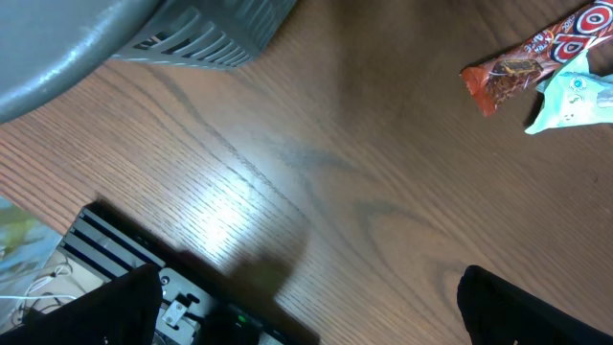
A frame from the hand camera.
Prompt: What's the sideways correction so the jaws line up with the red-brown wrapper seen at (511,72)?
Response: From here, 19.9cm to the right.

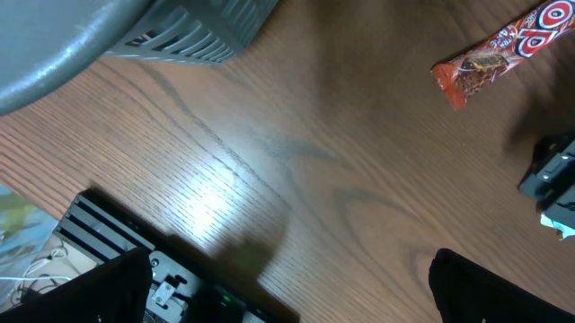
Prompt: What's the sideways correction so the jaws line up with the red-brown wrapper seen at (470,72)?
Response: From here, 19.0cm to the right.

